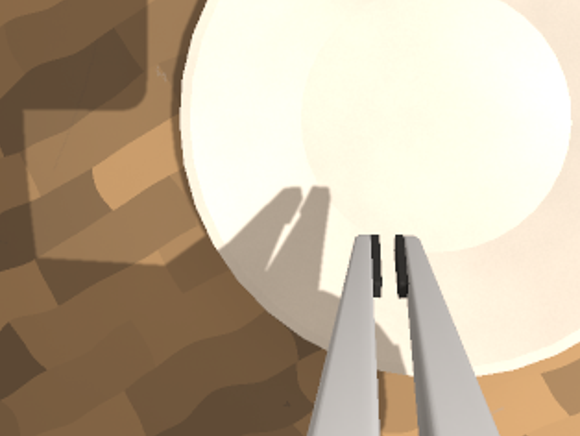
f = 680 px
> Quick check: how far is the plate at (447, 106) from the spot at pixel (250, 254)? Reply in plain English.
Close to 71 mm.
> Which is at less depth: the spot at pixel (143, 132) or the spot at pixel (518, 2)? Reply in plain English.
The spot at pixel (518, 2) is closer.
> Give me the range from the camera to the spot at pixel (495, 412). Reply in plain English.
Somewhere near 215 mm.
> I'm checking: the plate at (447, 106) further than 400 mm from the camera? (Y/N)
N.
